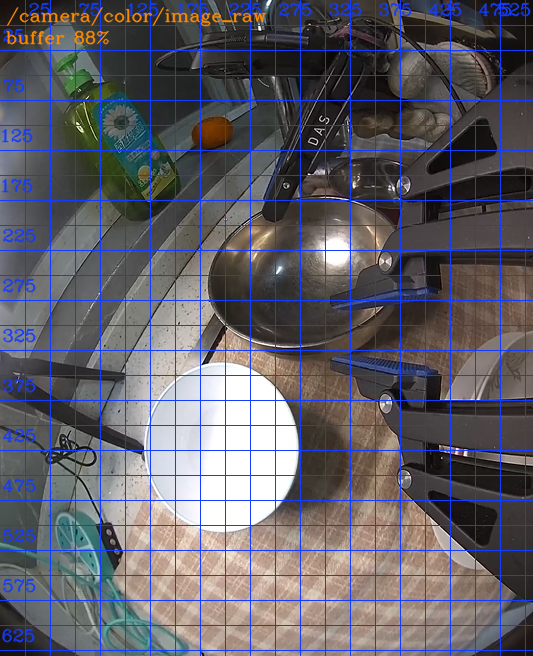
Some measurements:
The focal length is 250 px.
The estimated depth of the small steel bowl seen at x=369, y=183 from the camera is 24.6 centimetres.
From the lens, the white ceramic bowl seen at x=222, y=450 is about 13.9 centimetres away.
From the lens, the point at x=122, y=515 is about 20.6 centimetres away.
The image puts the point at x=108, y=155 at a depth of 18.7 centimetres.
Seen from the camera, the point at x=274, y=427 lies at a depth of 13.4 centimetres.
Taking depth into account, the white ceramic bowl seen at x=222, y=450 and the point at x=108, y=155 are 31.7 centimetres apart.
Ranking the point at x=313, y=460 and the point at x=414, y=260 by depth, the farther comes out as the point at x=313, y=460.
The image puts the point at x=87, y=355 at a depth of 25.2 centimetres.
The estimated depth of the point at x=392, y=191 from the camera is 23.9 centimetres.
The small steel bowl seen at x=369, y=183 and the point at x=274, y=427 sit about 28.0 centimetres from each other.
